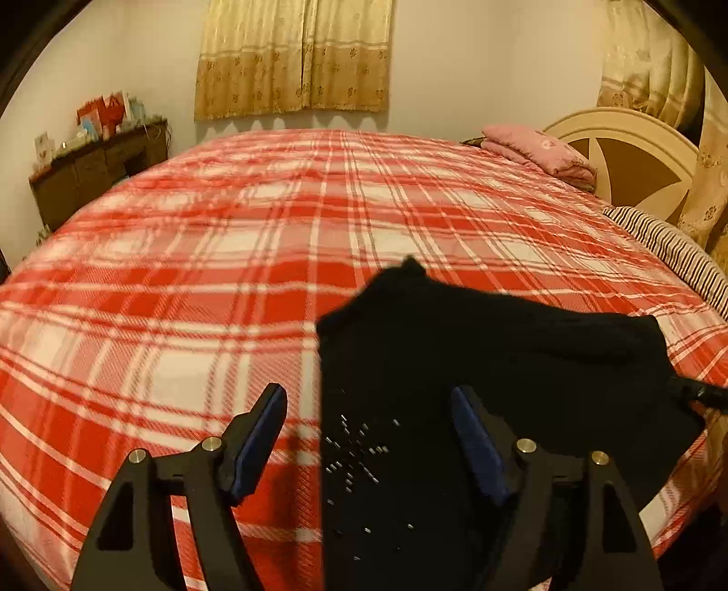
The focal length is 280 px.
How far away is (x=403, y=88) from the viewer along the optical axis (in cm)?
162.0

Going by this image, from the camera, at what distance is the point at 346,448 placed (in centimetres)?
11.4

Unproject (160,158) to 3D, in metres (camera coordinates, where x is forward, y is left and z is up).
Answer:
(1.549, 1.664, 1.254)

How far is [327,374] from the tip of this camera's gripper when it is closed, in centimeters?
2.4

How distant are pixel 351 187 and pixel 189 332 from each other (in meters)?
0.33

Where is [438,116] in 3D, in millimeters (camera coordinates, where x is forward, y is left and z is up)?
(1770, -573, 1568)

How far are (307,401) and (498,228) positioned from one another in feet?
1.11

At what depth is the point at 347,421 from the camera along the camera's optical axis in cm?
12.3

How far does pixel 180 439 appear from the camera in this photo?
117 mm

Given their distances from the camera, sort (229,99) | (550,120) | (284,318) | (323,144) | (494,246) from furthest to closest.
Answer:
(229,99), (550,120), (323,144), (494,246), (284,318)

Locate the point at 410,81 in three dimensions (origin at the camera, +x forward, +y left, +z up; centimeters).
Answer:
(157.5, -33.2, 177.0)

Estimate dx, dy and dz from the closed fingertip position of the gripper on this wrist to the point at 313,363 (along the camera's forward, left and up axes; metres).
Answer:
(0.029, 0.031, 0.006)

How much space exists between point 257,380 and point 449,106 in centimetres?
240.8

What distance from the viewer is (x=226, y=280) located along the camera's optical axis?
0.21 metres

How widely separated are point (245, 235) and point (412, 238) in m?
0.18

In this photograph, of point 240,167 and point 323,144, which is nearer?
point 240,167

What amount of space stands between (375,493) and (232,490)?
2.48 inches

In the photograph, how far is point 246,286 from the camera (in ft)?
0.68

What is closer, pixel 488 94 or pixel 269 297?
pixel 269 297

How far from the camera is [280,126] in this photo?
5.756ft

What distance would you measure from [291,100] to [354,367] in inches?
84.98

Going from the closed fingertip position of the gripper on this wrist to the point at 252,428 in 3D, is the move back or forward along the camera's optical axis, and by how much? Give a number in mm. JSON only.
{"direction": "back", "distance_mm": 51}

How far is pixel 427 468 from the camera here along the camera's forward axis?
4.09 inches

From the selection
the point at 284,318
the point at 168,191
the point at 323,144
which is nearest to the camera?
the point at 284,318

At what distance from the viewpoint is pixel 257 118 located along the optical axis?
5.494ft

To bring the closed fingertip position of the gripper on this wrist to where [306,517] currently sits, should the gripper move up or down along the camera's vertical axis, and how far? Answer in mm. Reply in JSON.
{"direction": "down", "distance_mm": 58}
